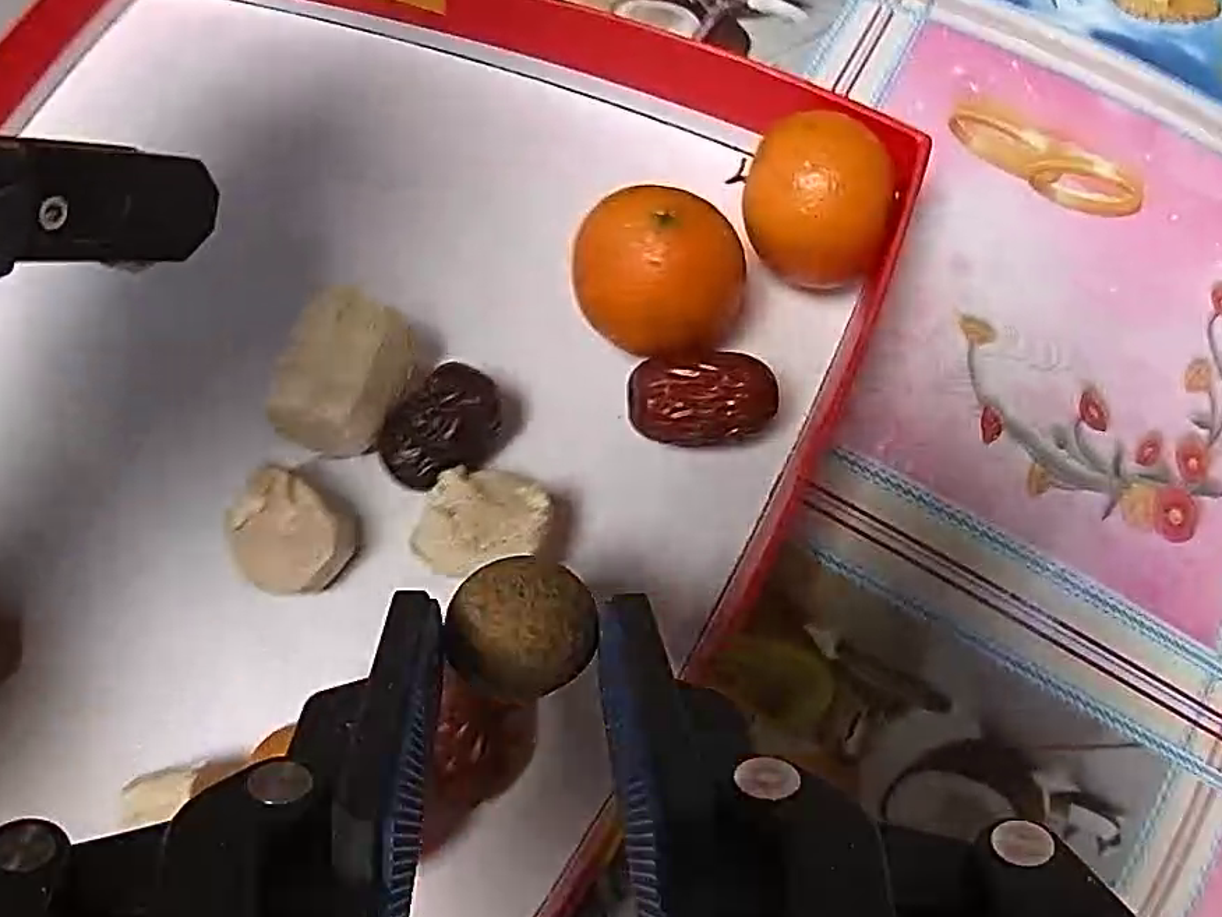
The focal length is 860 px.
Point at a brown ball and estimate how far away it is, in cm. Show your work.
Pixel: (523, 624)
Endpoints: (522, 557), (522, 704)
Size in the image = 704 - 557 = 147 px
True size ≈ 2.1 cm
Distance from the camera = focal length · true size / size in the image = 860 · 2.1 / 147 = 12.3 cm
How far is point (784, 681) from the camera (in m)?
0.15
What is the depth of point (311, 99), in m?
0.22
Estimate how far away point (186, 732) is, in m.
0.16
